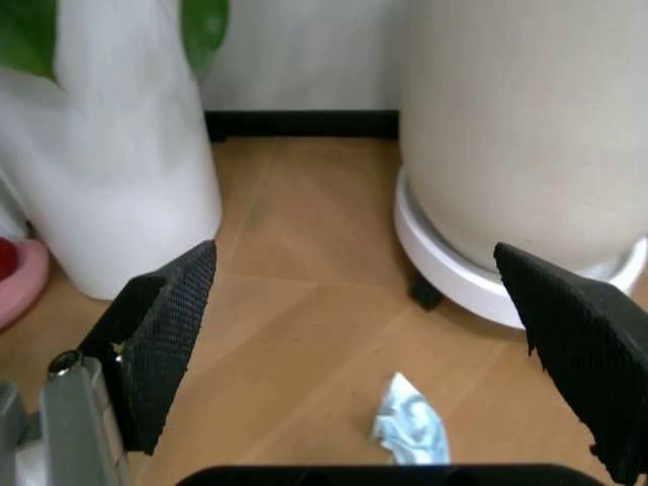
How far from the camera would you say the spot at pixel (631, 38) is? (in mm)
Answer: ~281 mm
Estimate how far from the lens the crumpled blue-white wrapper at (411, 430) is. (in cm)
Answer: ~44.2 cm
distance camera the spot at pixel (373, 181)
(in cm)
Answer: ~81.2 cm
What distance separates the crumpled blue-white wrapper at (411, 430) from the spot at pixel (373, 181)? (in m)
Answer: ~0.481 m
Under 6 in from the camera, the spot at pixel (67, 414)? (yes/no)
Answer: Yes
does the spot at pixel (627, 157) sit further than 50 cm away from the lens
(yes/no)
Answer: No
